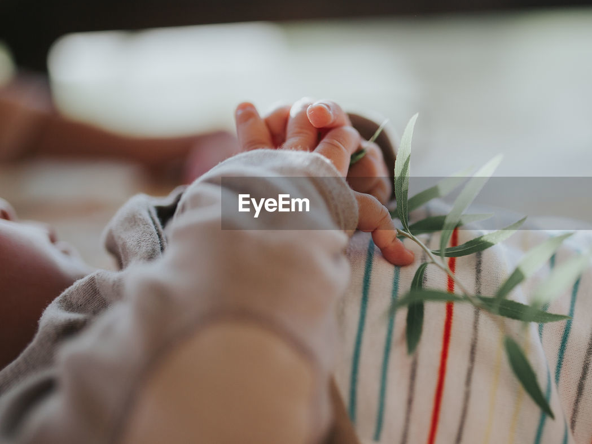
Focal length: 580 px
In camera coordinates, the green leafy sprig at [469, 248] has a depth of 254 mm.
